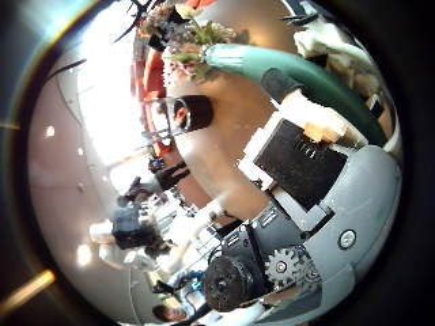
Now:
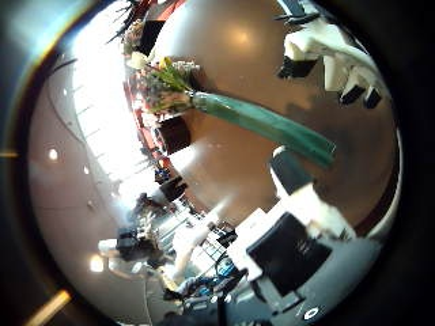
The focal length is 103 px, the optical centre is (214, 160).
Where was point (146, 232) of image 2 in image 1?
[149, 216]
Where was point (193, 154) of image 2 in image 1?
[210, 135]
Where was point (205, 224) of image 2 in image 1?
[207, 213]
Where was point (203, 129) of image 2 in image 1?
[229, 110]
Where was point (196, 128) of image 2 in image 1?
[221, 108]
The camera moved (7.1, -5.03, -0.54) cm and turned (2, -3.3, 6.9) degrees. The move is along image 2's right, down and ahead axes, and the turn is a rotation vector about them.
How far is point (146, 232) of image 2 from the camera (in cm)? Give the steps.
Match in image 1: (149, 216)
Lens distortion: too large to triangulate
Depth by eye ≈ 26.2 cm
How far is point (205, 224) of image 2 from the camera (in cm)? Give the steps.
Match in image 1: (207, 213)
Lens distortion: too large to triangulate
Depth by eye ≈ 52.3 cm
